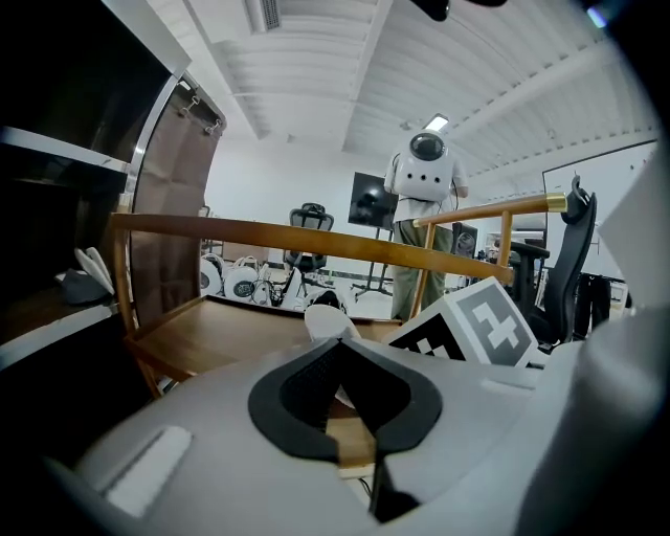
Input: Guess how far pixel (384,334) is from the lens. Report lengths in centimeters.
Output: approximately 42.1 centimeters
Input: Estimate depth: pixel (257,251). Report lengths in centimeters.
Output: approximately 275.8 centimeters
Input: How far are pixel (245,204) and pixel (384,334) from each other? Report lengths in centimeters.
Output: approximately 345.8 centimeters
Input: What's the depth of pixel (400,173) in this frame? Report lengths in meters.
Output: approximately 0.755 meters
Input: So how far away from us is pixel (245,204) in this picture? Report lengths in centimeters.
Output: approximately 285.6 centimeters
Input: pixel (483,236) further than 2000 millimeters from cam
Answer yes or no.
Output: yes
